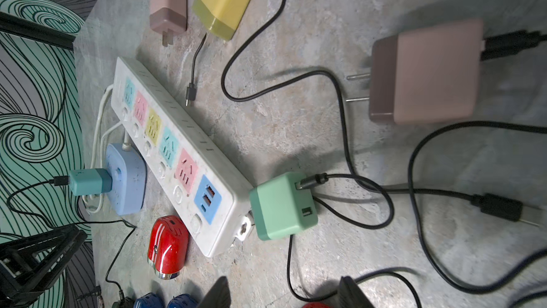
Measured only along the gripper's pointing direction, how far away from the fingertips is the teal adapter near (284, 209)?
around 5.9 cm
